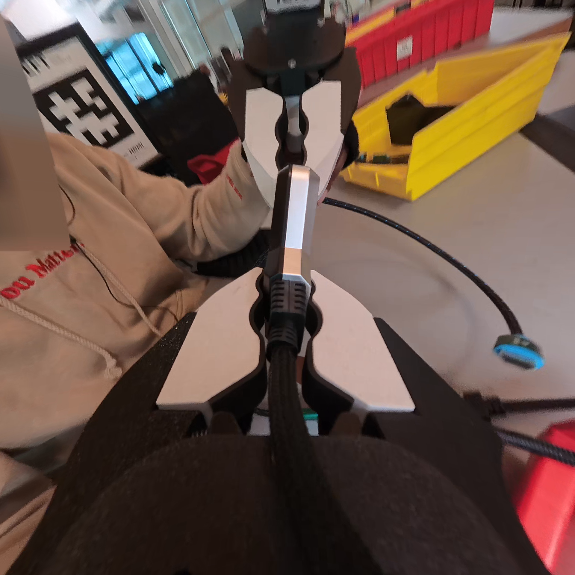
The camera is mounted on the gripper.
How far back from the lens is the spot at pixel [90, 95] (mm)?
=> 600 millimetres.
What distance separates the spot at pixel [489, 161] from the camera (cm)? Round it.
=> 39 centimetres.
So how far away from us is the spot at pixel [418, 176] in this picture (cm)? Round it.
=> 36 centimetres.
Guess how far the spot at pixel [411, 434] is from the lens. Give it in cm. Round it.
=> 6 centimetres.
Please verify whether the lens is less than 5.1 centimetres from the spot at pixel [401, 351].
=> No.
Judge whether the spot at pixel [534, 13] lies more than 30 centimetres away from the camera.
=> Yes.
